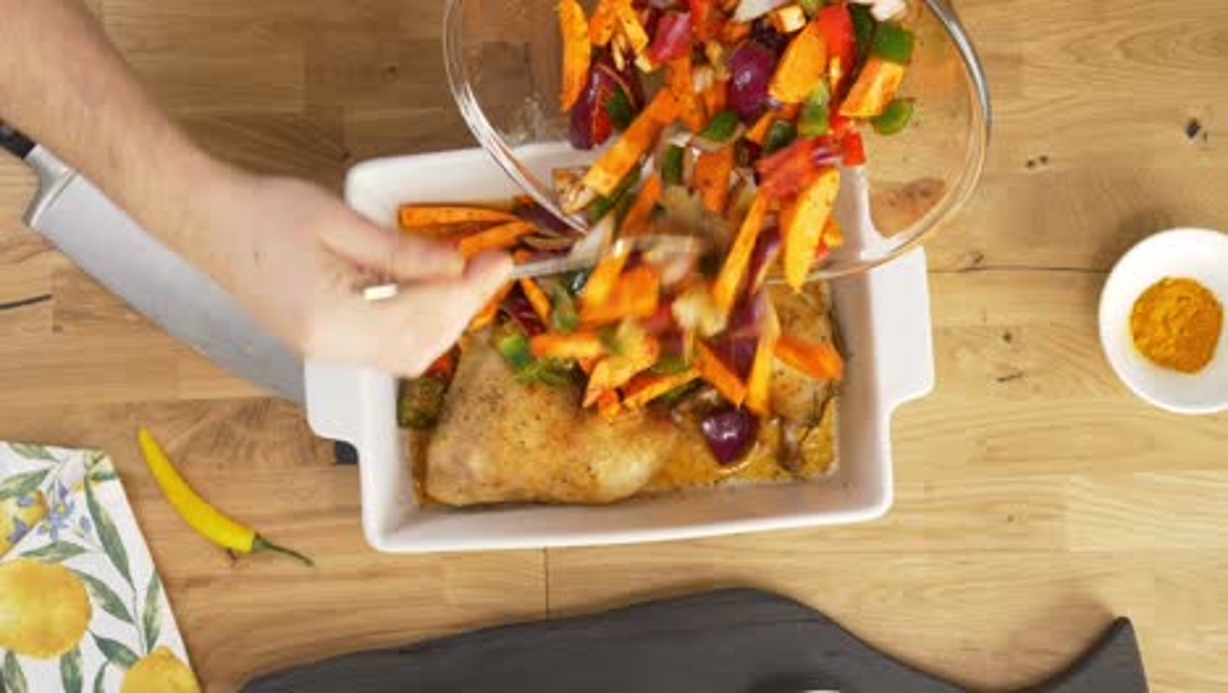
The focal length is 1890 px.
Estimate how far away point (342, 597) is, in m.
1.09
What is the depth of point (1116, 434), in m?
1.09
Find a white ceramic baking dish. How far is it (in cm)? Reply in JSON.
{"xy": [654, 518], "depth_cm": 100.5}
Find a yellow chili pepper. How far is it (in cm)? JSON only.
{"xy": [203, 510], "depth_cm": 107.8}
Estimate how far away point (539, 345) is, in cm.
97.2
